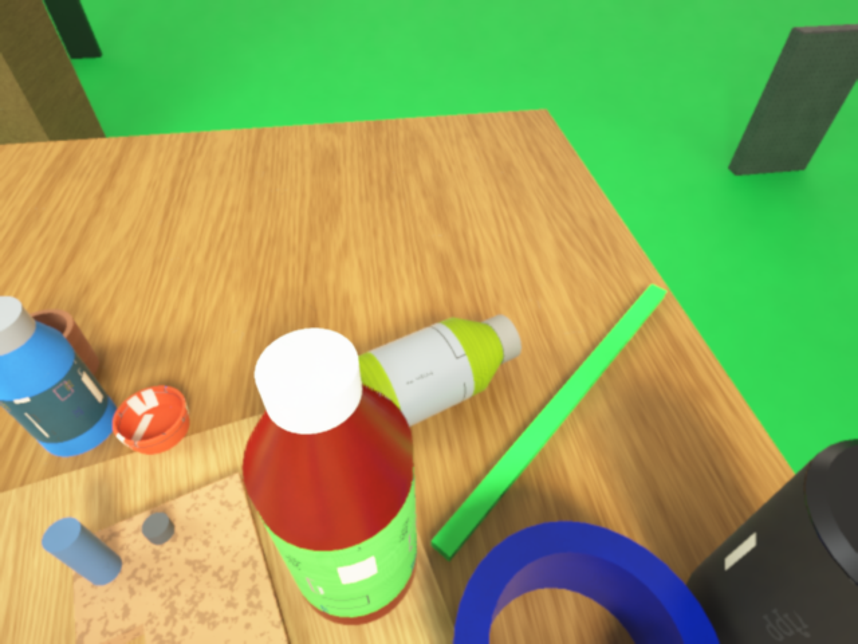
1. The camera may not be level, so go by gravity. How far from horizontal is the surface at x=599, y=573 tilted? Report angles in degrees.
Around 90 degrees.
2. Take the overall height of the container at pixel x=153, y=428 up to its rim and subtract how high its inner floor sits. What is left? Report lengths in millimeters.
Around 14 mm.
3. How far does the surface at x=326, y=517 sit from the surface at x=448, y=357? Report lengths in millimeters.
Around 147 mm.
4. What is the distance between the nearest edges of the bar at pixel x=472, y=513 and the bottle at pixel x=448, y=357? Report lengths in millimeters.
Around 34 mm.
